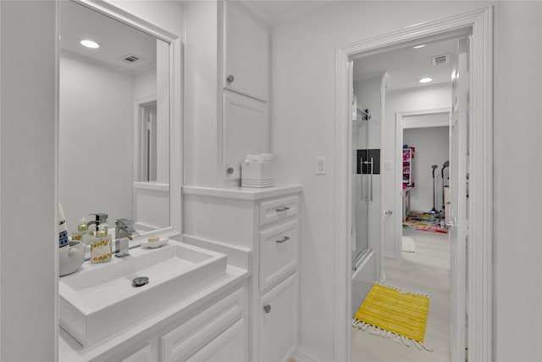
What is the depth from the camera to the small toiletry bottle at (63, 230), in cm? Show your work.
Edge pixels: (60, 204), (62, 250)
Actual size across the line of sight ≈ 19.4 cm
Apparent size = √((62 − 60)² + (250 − 204)²) = 46 px
Focal length ≈ 260 px
Distance = focal length × actual size / apparent size = 260 × 19.4 / 46 = 109.7 cm
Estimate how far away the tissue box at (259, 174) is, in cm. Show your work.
Edge pixels: (241, 174), (273, 174)
Actual size across the line of sight ≈ 20.7 cm
Apparent size = 273 − 241 = 32 px
Distance = focal length × actual size / apparent size = 260 × 20.7 / 32 = 168.2 cm
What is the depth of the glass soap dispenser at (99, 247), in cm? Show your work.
Edge pixels: (100, 225), (100, 263)
Actual size across the line of sight ≈ 17.9 cm
Apparent size = 263 − 225 = 38 px
Distance = focal length × actual size / apparent size = 260 × 17.9 / 38 = 122.5 cm
